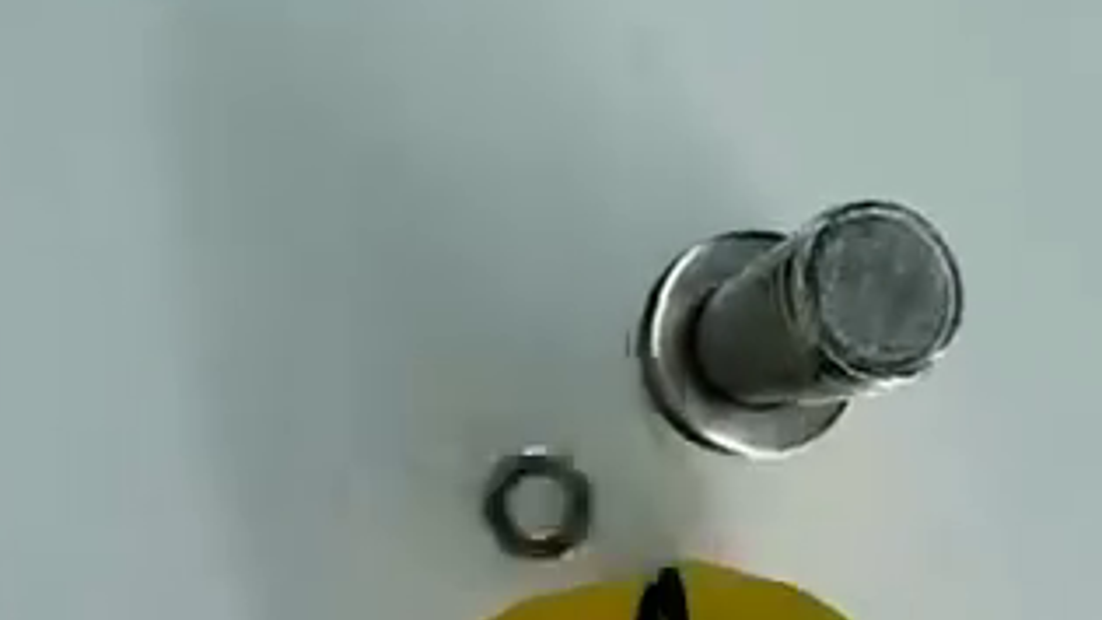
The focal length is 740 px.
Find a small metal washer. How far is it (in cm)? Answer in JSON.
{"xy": [523, 471], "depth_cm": 12.2}
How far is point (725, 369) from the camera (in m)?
0.099
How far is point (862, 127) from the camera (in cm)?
14.0
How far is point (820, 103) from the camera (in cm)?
14.0
